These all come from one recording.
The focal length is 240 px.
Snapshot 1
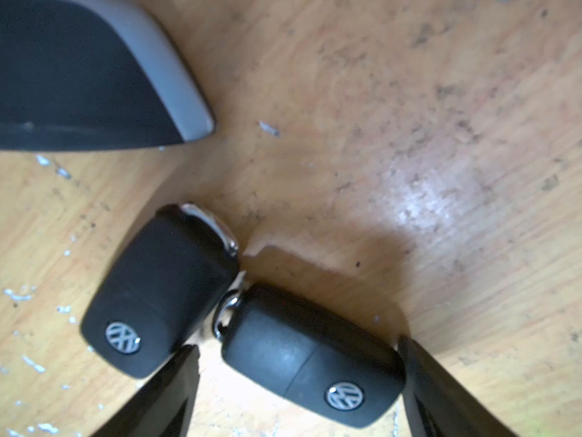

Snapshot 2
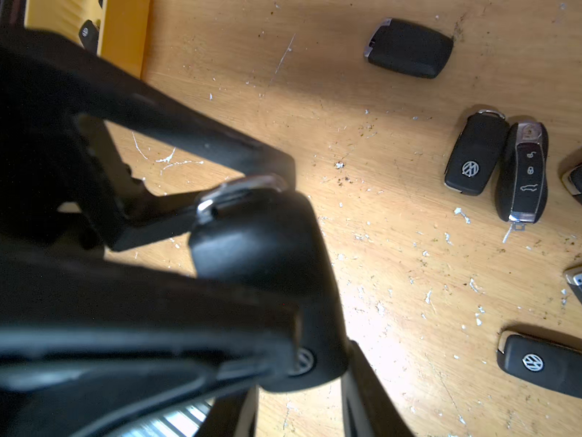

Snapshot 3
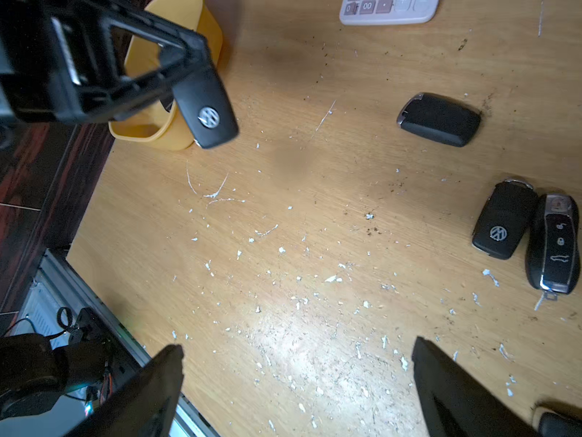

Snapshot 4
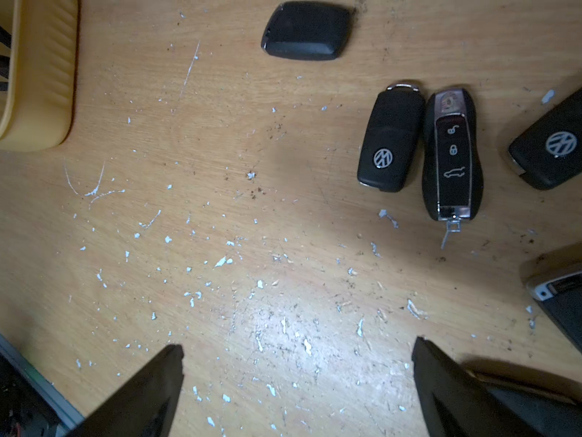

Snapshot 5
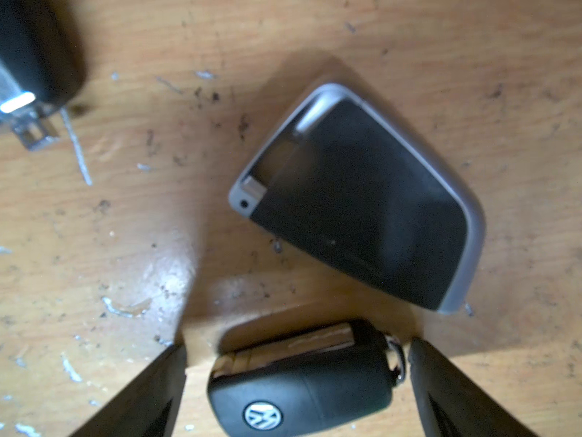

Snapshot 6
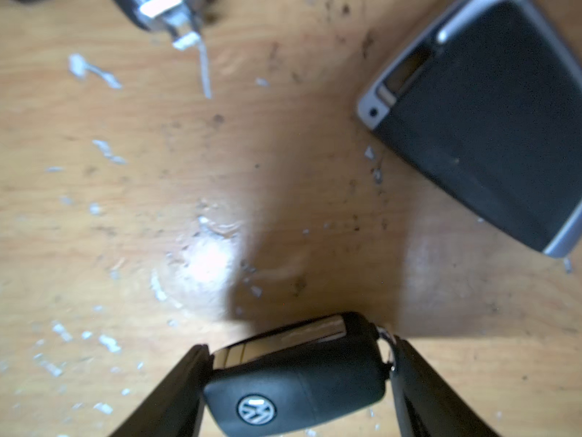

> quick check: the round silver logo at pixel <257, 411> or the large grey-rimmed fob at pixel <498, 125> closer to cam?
The large grey-rimmed fob.
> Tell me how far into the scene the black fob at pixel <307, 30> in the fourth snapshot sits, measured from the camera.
0.188 metres.
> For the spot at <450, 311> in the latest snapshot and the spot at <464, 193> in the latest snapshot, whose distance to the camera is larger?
The spot at <450, 311> in the latest snapshot.
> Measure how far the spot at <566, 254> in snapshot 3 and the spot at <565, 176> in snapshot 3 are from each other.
0.072 metres.
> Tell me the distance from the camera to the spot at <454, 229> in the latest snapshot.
0.084 metres.
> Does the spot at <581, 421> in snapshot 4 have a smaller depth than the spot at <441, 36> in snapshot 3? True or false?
True.
